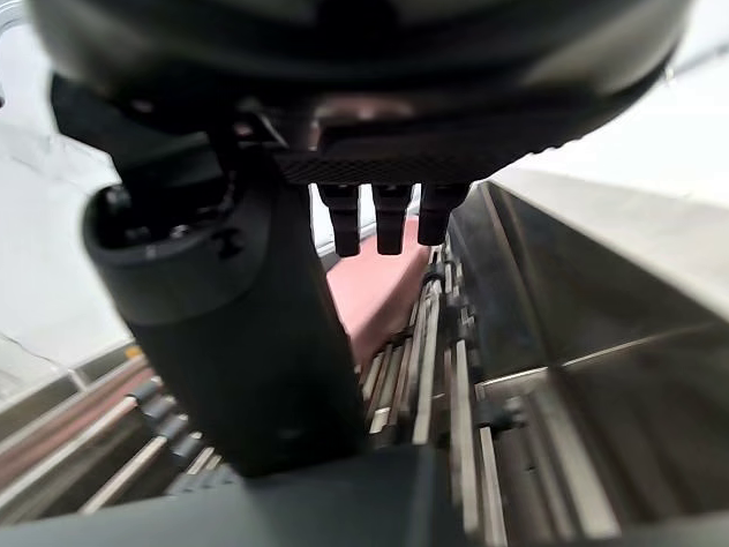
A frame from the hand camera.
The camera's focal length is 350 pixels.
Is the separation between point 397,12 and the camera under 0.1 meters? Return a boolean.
true
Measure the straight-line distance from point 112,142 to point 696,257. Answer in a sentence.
Point 112,142 and point 696,257 are 0.122 meters apart.
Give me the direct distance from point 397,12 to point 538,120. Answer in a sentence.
Going straight from point 397,12 to point 538,120 covers 0.029 meters.
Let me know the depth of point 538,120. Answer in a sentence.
The depth of point 538,120 is 0.056 meters.
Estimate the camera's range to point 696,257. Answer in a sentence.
The estimated depth of point 696,257 from the camera is 0.083 meters.
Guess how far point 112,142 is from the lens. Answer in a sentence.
The distance between the lens and point 112,142 is 0.051 meters.
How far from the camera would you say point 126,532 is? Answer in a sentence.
From where the picture was taken, point 126,532 is about 0.063 meters away.
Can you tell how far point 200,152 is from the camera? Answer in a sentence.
Point 200,152 appears at a camera distance of 0.052 meters.
